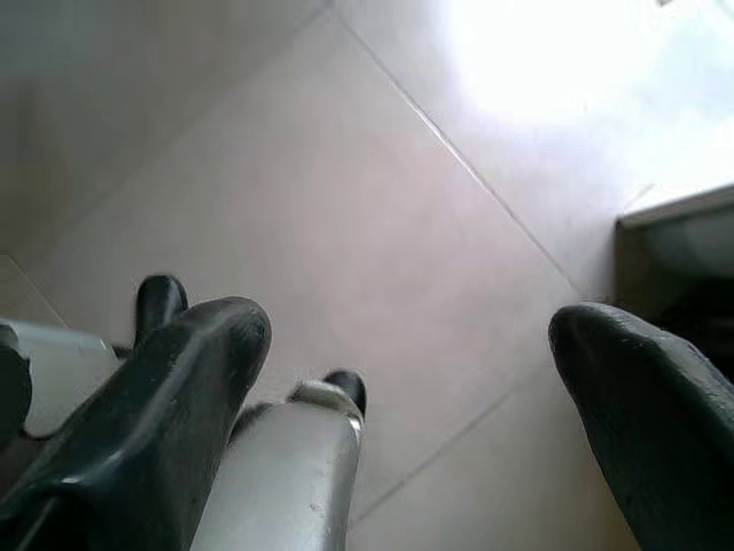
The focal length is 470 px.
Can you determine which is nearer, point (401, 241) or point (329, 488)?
point (329, 488)

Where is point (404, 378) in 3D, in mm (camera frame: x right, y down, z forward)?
(54, 160, 687)

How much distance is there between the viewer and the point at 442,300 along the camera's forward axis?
69.3 cm

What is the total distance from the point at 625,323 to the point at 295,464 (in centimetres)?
14.5

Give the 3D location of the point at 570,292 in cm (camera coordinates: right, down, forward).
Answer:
(30.8, 3.4, 70.5)

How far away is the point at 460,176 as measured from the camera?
696mm

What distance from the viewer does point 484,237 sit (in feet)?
2.288

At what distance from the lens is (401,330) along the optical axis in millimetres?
689

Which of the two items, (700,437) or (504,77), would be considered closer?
(700,437)

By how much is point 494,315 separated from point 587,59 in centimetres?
41.1

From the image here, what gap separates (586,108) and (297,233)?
47.5cm

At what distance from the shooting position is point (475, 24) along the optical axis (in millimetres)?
692

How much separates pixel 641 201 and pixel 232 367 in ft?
2.533

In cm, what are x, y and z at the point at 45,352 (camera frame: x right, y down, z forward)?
(-26.2, 6.8, 37.5)

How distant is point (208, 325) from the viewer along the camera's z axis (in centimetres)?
7.8

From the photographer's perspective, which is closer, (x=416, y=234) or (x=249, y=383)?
(x=249, y=383)

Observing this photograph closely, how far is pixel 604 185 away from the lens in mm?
699

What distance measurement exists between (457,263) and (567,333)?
1.990 feet

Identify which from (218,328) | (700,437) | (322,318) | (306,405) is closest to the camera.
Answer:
(700,437)

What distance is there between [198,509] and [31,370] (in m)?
0.366

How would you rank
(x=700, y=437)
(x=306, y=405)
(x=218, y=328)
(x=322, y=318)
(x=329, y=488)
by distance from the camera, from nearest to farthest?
(x=700, y=437), (x=218, y=328), (x=329, y=488), (x=306, y=405), (x=322, y=318)

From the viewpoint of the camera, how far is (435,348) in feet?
2.268

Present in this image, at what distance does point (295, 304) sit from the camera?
681 mm
